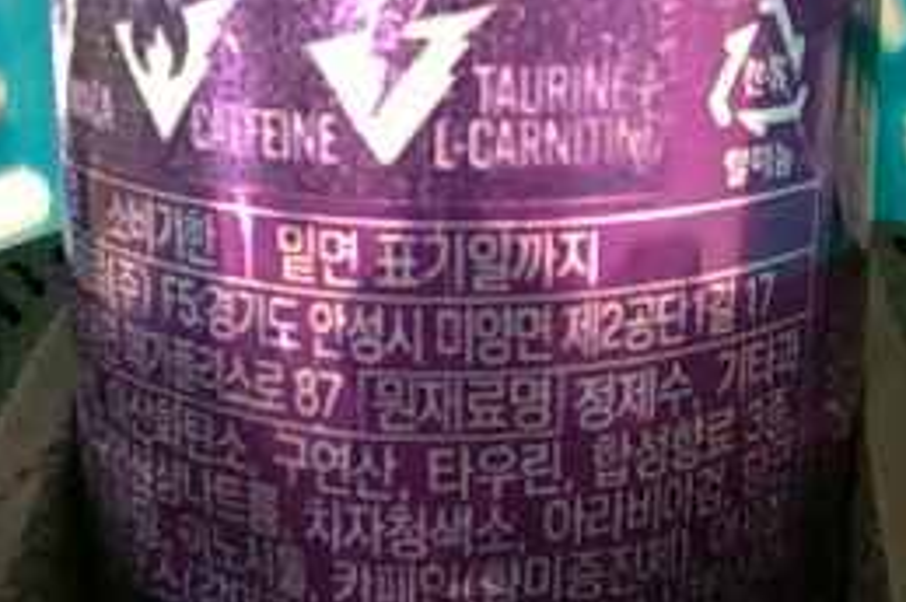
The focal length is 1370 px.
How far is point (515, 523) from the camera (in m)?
0.082
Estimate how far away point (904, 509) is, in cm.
8.6
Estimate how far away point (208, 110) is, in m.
0.080
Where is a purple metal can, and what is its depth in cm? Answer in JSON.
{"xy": [459, 96], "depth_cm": 7.7}
